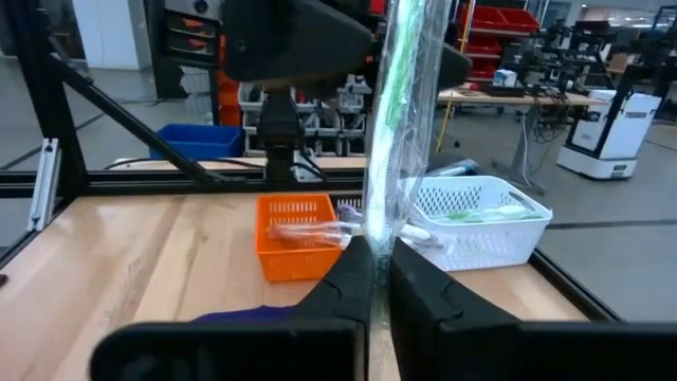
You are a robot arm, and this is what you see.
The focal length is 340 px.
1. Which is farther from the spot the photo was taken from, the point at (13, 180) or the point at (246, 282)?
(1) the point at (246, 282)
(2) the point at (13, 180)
(2) the point at (13, 180)
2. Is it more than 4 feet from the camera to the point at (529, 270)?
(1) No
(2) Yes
(1) No
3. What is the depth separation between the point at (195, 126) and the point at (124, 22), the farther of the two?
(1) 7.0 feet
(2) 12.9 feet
(1) 7.0 feet
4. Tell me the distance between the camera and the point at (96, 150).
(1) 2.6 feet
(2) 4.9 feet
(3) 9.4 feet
(3) 9.4 feet
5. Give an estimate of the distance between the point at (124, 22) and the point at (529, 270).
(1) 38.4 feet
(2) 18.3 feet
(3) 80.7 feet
(2) 18.3 feet
